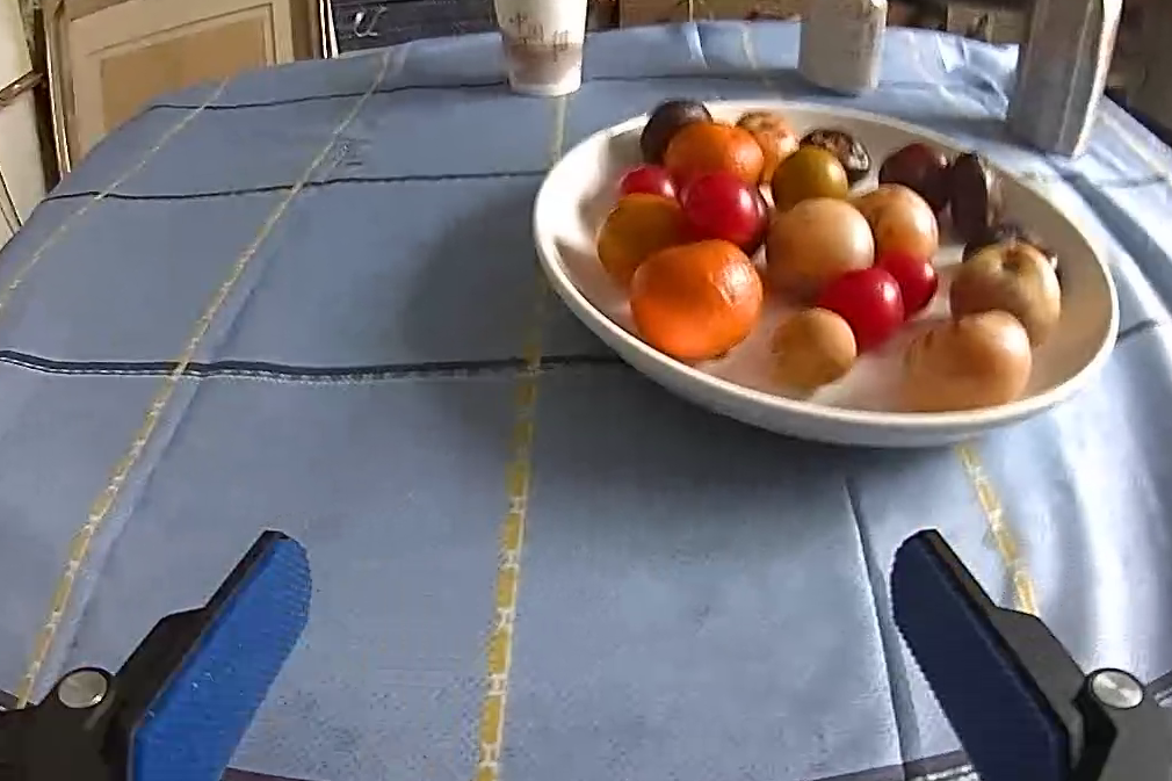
**Question:** Estimate how far the drink can at x=844, y=8 lies from the orange fruit at x=696, y=296 in the physical scene. A rough figure will do. Answer in a sentence.
**Answer:** The estimated distance from the drink can at x=844, y=8 to the orange fruit at x=696, y=296 is 348 millimetres.

**Question:** distance the blue cloth at x=276, y=312 and the white plate at x=586, y=186
A rough figure will do. Answer in a sentence.
**Answer:** The direct distance between the blue cloth at x=276, y=312 and the white plate at x=586, y=186 works out to 154 millimetres.

**Question:** Measure the width of the orange fruit at x=696, y=296 from the image. A rough figure will do. Answer in a sentence.
**Answer:** From the image, the width of the orange fruit at x=696, y=296 is estimated at 45 millimetres.

